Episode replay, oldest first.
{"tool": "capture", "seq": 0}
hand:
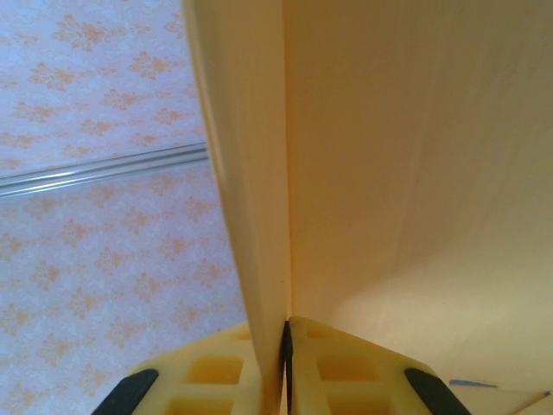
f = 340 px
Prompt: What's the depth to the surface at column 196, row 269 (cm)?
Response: 69.8

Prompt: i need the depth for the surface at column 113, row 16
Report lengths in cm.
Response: 37.6

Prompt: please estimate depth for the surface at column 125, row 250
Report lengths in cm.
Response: 68.9

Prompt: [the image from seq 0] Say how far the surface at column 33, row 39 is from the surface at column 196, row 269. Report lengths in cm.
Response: 46.4

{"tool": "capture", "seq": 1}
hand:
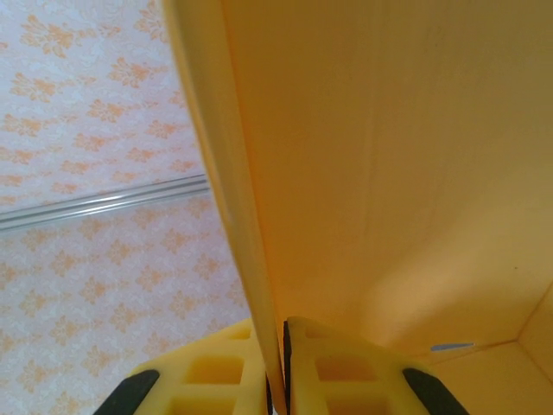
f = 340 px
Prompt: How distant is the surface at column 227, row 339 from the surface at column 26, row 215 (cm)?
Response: 86.9

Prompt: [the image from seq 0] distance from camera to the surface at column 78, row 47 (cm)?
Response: 40.7

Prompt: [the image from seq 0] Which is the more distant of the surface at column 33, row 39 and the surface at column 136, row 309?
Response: surface at column 136, row 309

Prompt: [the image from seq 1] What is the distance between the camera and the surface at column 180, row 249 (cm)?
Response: 74.9

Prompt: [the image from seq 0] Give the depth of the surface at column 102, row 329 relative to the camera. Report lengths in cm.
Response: 64.5

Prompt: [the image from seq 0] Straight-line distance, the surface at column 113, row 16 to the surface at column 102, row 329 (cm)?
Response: 54.9

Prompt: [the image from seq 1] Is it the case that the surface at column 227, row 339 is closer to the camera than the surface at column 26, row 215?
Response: Yes

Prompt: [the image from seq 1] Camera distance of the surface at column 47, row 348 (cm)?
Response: 67.5

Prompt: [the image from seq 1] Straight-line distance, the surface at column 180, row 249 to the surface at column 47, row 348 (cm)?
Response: 32.2

